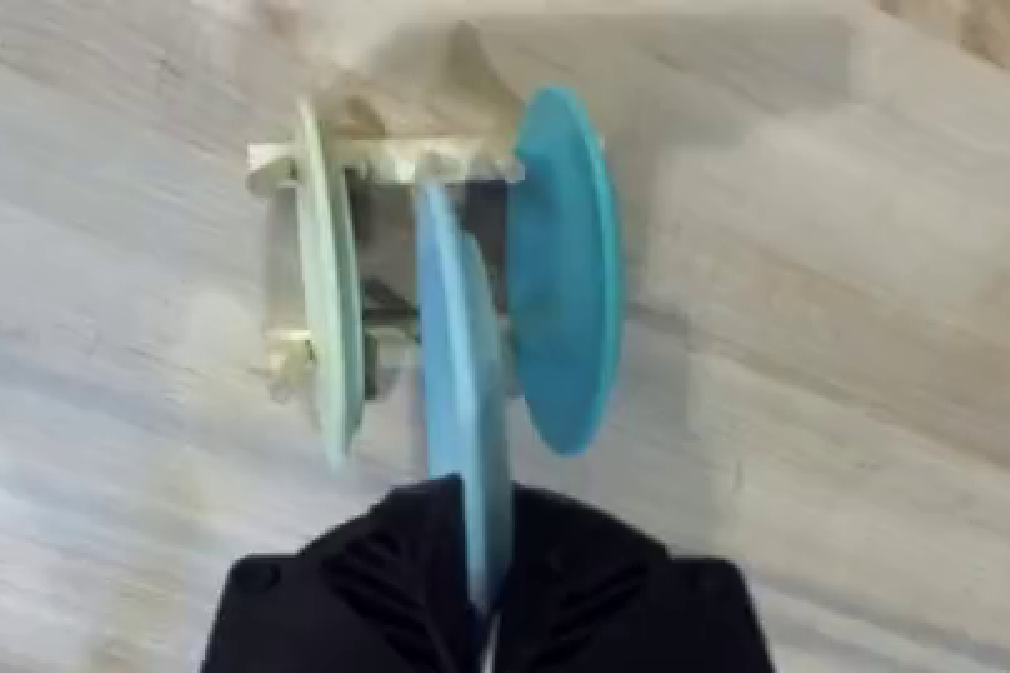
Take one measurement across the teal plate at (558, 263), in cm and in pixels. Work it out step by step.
Actual size ≈ 10.7 cm
Edge pixels: (565, 91), (565, 454)
Size in the image = 454 − 91 = 363 px
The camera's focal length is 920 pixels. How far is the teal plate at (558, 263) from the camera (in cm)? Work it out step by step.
Depth = focal length × actual size ÷ size in the image = 920 × 10.7 ÷ 363 = 27.1 cm
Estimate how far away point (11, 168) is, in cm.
33.4
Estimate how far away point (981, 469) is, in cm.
39.5
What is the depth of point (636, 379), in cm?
37.3
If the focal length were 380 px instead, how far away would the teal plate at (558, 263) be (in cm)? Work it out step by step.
Depth = focal length × actual size ÷ size in the image = 380 × 10.7 ÷ 363 = 11.2 cm
